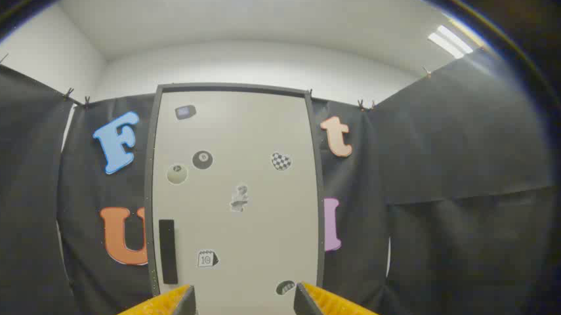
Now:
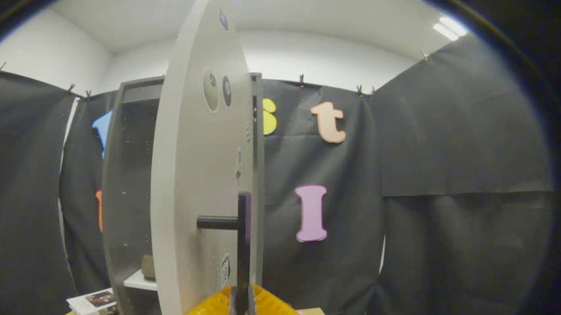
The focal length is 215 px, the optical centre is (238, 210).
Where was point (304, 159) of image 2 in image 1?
hidden
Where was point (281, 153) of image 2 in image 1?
hidden
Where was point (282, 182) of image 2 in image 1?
hidden
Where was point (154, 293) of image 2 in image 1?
hidden
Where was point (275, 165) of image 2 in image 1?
hidden
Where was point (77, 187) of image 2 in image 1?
[81, 206]
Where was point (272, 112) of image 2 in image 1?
hidden
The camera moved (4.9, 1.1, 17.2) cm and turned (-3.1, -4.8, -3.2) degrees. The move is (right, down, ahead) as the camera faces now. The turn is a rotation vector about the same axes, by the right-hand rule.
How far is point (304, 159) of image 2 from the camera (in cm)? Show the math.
Same point in image 1: hidden, so can't triangulate
Depth ~ 99.7 cm
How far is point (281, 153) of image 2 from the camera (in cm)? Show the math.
Same point in image 1: hidden, so can't triangulate
Depth ~ 100.6 cm
